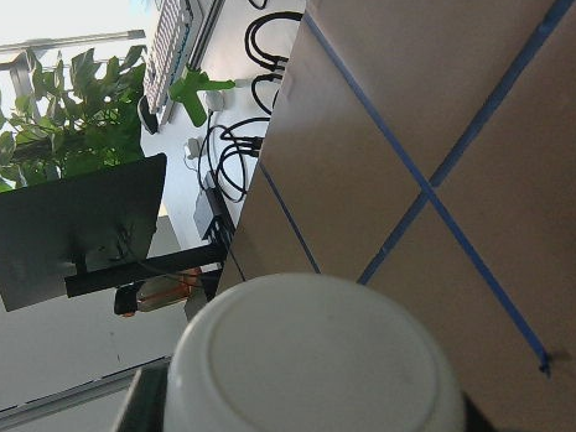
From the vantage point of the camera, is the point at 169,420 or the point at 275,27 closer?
the point at 169,420

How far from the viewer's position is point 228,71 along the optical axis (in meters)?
0.98

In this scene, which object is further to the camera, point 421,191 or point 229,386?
point 421,191

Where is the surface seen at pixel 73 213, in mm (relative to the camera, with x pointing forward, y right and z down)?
(978, -371, -4)

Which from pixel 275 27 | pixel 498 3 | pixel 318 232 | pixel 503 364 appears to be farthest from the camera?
pixel 275 27

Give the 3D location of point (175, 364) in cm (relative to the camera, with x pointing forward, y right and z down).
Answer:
(12.0, -2.3, 3.1)

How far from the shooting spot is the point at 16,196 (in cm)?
87.0

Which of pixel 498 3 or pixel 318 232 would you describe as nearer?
pixel 498 3

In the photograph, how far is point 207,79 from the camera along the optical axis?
93.2cm

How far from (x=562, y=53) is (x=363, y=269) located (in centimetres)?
31.5

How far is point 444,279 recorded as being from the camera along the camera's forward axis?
503 mm

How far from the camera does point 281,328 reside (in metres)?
0.13

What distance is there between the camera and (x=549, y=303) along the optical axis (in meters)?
0.41

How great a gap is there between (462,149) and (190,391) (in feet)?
1.23

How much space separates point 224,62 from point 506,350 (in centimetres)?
70.5

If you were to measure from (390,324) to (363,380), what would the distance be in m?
0.02

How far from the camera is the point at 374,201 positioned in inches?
22.27

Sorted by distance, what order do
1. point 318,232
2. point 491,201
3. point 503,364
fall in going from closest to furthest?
point 491,201, point 503,364, point 318,232

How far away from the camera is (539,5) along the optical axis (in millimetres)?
359

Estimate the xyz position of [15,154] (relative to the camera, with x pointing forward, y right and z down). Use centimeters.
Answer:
(279.2, -136.5, -30.9)

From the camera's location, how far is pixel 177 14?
1074mm

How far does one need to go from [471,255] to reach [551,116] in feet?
0.44

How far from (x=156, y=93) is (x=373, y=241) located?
878 millimetres
